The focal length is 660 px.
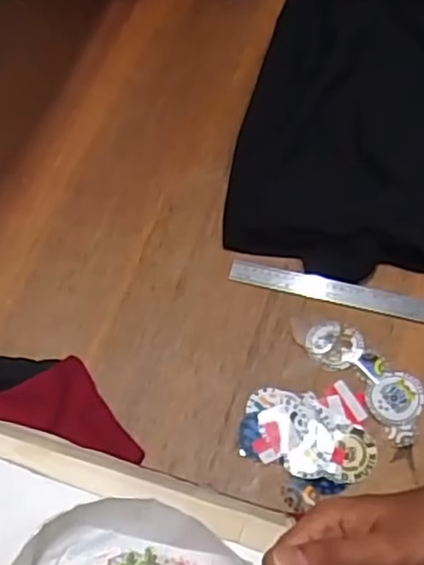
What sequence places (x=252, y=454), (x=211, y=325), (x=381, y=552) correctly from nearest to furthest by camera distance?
(x=381, y=552)
(x=252, y=454)
(x=211, y=325)

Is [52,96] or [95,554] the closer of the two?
[95,554]

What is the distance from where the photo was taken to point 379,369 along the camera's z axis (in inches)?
30.21

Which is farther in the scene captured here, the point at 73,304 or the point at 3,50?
the point at 3,50

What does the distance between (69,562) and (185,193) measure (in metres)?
0.52

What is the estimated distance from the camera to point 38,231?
891mm

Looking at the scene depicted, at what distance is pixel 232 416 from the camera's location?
2.480 feet

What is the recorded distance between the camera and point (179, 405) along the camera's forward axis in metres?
0.76

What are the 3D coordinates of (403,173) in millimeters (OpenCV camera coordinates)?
(261, -149, 904)

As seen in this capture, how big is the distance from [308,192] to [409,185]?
14.1 centimetres

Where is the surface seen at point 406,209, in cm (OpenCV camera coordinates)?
(25.4, -9.5, 86.7)

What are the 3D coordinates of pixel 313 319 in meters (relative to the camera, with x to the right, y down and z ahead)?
(0.122, 0.044, 0.803)

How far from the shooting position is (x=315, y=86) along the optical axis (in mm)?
974

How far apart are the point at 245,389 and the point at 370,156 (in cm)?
37.5

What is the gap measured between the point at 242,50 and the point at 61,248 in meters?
0.44

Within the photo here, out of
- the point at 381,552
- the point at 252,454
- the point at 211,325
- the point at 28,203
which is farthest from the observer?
the point at 28,203

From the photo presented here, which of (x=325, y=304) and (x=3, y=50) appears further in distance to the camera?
(x=3, y=50)

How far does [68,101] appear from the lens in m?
0.99

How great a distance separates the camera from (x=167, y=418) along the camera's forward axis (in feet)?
2.48

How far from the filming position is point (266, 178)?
0.88 meters

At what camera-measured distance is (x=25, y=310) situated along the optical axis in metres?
0.82

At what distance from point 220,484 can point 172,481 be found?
170 millimetres

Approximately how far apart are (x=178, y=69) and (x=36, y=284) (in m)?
0.40
